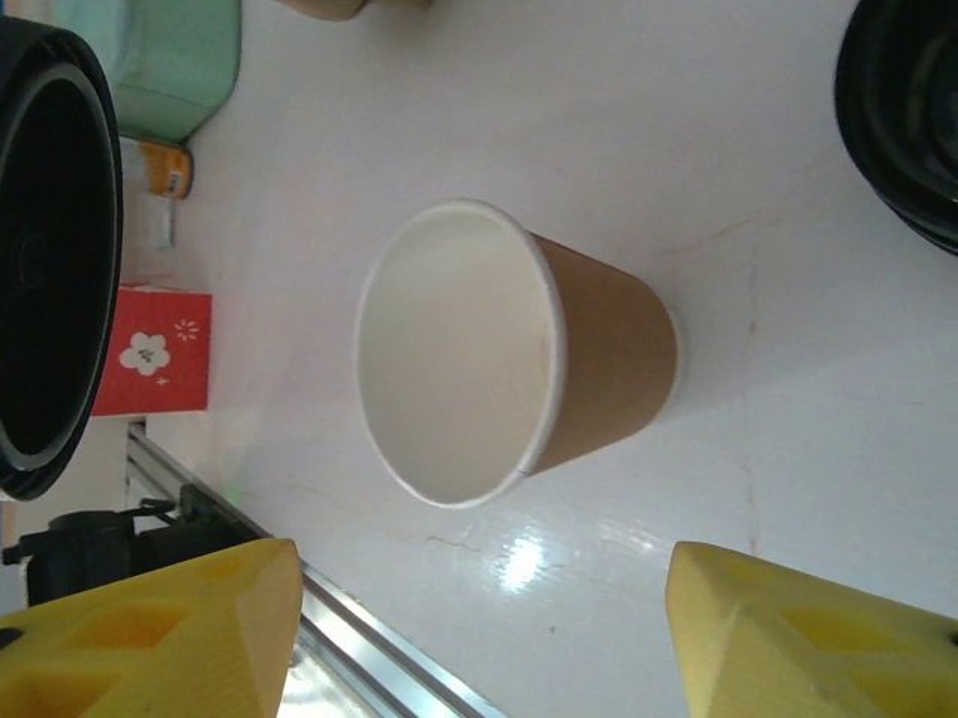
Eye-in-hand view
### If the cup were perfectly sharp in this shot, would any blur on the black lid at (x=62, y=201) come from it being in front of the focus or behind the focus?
in front of the focus

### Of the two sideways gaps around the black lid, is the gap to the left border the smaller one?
yes

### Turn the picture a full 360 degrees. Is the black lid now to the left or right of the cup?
left

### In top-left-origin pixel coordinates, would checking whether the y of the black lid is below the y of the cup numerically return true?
yes

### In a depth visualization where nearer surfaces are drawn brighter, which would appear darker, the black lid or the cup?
the cup

